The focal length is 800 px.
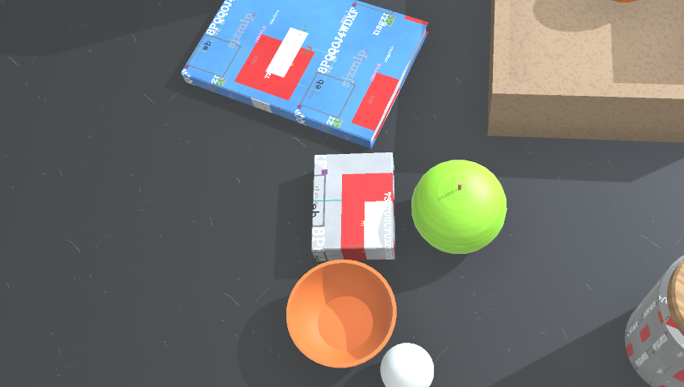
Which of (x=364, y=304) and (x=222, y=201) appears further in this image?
(x=222, y=201)

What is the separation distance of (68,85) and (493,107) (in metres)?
0.43

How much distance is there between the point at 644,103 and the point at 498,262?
17.9 cm

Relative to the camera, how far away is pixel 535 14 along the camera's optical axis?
2.575 ft

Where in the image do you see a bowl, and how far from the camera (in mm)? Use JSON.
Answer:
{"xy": [341, 314], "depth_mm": 681}

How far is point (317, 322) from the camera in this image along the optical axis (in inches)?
26.77

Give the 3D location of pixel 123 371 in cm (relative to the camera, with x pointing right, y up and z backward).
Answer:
(-18.7, -15.2, -68.5)

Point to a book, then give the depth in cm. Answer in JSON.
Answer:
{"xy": [310, 61], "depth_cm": 77.5}

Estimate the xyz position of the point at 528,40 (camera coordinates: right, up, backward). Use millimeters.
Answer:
(180, 148, -774)

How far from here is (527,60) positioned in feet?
2.51

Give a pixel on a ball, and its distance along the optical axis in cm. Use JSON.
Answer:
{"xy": [406, 367], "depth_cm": 61.8}

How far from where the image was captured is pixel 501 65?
2.238ft

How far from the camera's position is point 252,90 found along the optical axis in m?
0.77

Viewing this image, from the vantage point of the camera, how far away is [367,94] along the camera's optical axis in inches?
29.63

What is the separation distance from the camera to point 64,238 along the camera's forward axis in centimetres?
74.4

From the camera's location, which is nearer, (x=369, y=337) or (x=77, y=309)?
(x=369, y=337)

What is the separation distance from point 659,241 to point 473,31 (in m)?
0.27

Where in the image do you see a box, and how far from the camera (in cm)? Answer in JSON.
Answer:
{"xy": [353, 207], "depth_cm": 69.1}

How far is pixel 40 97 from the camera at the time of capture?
0.81 meters

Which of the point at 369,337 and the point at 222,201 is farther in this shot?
the point at 222,201

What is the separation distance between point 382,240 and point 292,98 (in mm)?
175
